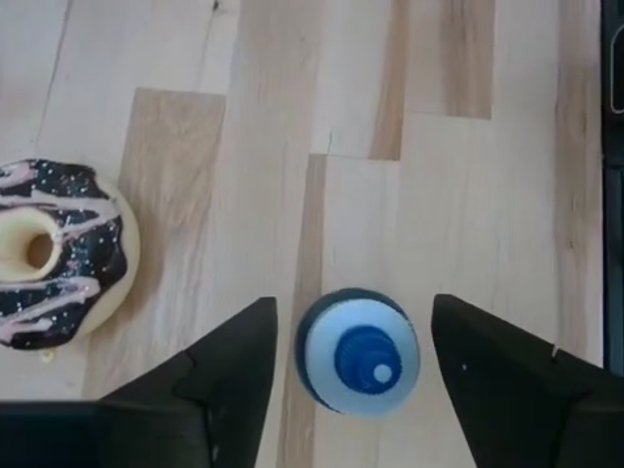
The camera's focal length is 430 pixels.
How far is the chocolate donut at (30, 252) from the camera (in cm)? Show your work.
True size ≈ 7.7 cm
Edge pixels: (8, 164), (63, 343)
Size in pixels = √((63 - 8)² + (343 - 164)²) = 187 px
Depth = focal length · true size / size in pixels = 430 · 7.7 / 187 = 17.7 cm
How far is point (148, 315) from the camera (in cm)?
19.3
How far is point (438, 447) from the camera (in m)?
0.185
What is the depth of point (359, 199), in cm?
20.2
